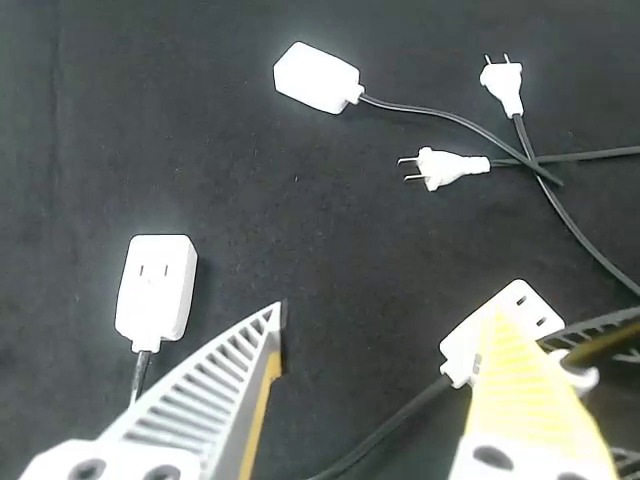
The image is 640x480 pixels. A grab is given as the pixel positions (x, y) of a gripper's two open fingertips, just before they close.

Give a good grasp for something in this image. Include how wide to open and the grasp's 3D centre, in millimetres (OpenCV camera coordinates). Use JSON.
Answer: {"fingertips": [[265, 74], [393, 113]], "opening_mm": 86, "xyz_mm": [12, -89, 288]}

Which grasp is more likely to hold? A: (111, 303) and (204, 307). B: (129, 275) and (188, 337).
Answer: A

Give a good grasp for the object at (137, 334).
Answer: [[104, 314], [209, 316]]

